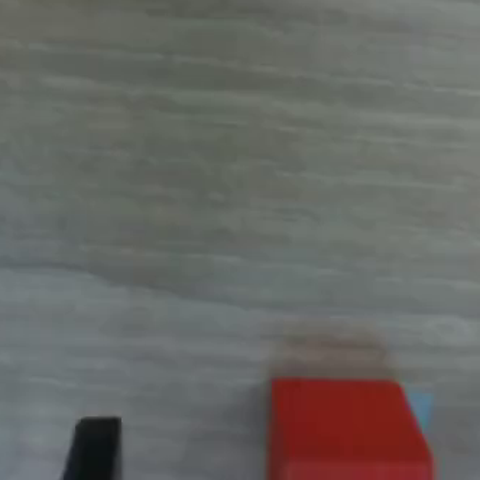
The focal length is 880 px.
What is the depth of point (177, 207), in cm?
16.7
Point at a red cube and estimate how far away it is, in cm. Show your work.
Location: (337, 430)
Opposite edges: (271, 429), (418, 429)
Size in the image = 418 − 271 = 147 px
Physical size ≈ 2.6 cm
Distance = focal length × physical size / size in the image = 880 × 2.6 / 147 = 15.6 cm
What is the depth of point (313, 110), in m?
0.162
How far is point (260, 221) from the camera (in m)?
0.167
